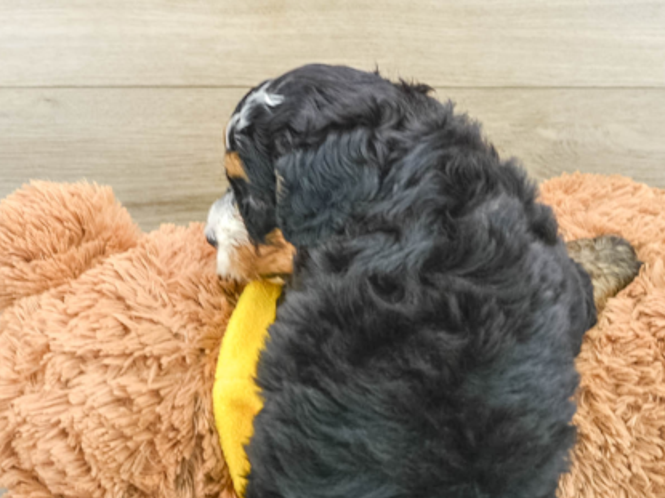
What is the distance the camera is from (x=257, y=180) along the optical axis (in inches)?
27.0

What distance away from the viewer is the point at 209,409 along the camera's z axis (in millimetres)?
771

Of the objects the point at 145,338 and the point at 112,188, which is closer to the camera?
the point at 145,338

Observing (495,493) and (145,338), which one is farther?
(145,338)

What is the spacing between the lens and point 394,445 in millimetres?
613

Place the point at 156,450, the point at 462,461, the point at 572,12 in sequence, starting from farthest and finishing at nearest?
the point at 572,12 > the point at 156,450 > the point at 462,461

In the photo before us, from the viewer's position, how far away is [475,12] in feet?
3.15

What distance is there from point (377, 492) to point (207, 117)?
0.49m

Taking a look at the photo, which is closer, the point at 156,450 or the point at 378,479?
the point at 378,479

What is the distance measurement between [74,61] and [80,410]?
373mm

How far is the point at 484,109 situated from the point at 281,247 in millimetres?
342

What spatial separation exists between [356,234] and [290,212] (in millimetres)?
47

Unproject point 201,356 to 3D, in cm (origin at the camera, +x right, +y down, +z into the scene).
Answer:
(-9, 8, 79)

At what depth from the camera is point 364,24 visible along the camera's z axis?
972 millimetres

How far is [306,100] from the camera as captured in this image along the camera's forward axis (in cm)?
67

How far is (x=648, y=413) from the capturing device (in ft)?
2.61

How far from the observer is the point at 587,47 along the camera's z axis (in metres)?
0.96

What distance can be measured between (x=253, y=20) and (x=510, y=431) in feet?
1.67

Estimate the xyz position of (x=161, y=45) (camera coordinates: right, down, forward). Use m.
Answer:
(-0.15, -0.18, 1.00)

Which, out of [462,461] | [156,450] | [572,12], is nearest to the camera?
[462,461]

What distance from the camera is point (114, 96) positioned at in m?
1.02

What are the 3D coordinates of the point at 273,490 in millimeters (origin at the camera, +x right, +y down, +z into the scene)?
(-37, 151, 659)

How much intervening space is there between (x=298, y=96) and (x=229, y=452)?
257mm
